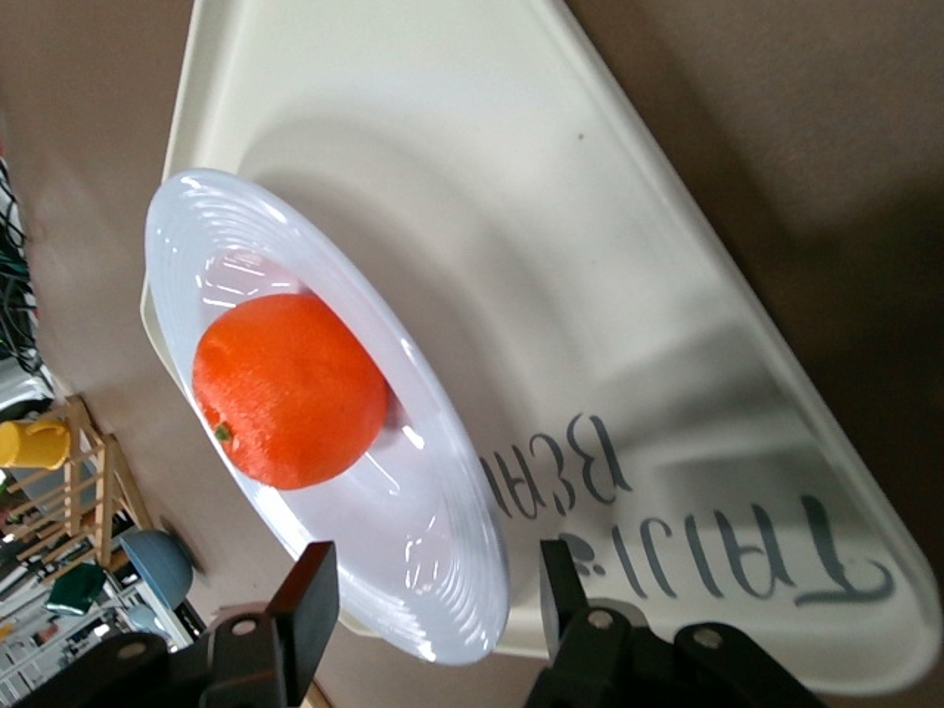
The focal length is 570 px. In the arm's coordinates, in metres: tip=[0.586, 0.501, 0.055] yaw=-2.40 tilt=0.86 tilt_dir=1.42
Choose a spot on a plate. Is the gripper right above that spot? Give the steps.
Plate: at (407, 515)
Spot straight below the gripper: (476, 528)
Error right in the image ≈ -0.066 m
Error up in the image ≈ -0.071 m, after correcting for the viewing angle (in raw pixels, the point is above the landing spot)
Image right, in the arm's axes = (cos(yaw), sin(yaw)) = (cos(-2.40), sin(-2.40)) = (-0.737, -0.675)
Image up, in the arm's axes = (-sin(yaw), cos(yaw)) = (0.675, -0.737)
Move = error right * image right + error up * image up = -0.066 * (-0.737, -0.675) + (-0.071) * (0.675, -0.737) = (0.001, 0.097) m
Target = tip + move = (0.586, 0.501) + (0.001, 0.097) = (0.587, 0.598) m
Distance to move = sqrt(0.001^2 + 0.097^2) = 0.097 m
Lined up (within 0.02 m)? 0.097 >= 0.02, so no
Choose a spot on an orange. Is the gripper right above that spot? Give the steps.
Orange: at (289, 391)
Spot straight below the gripper: (476, 528)
Error right in the image ≈ -0.072 m
Error up in the image ≈ 0.024 m
Image right, in the arm's axes = (cos(yaw), sin(yaw)) = (cos(-2.40), sin(-2.40)) = (-0.737, -0.675)
Image up, in the arm's axes = (-sin(yaw), cos(yaw)) = (0.675, -0.737)
Move = error right * image right + error up * image up = -0.072 * (-0.737, -0.675) + 0.024 * (0.675, -0.737) = (0.069, 0.031) m
Target = tip + move = (0.586, 0.501) + (0.069, 0.031) = (0.655, 0.532) m
Distance to move = sqrt(0.069^2 + 0.031^2) = 0.076 m
Lined up (within 0.02 m)? 0.076 >= 0.02, so no
